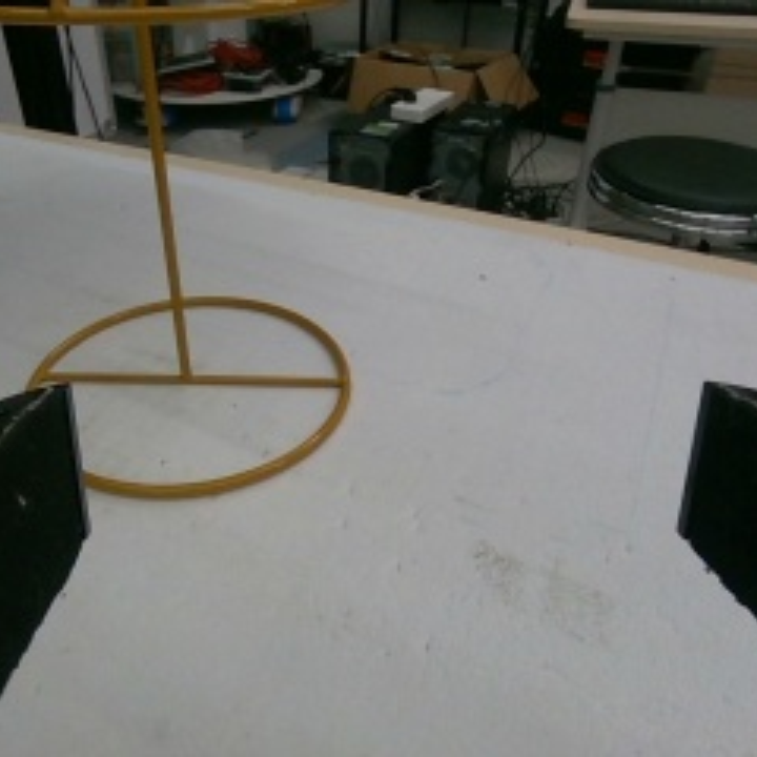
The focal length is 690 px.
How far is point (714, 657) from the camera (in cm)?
21.9
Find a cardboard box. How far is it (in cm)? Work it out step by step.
Pixel: (484, 74)
Opposite edges: (350, 78), (520, 71)
Size in the image = √((520 - 350)² + (78 - 71)²) = 170 px
Physical size ≈ 63.6 cm
Distance from the camera = focal length · physical size / size in the image = 690 · 63.6 / 170 = 258.1 cm
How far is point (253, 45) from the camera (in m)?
2.783
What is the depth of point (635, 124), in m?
1.655
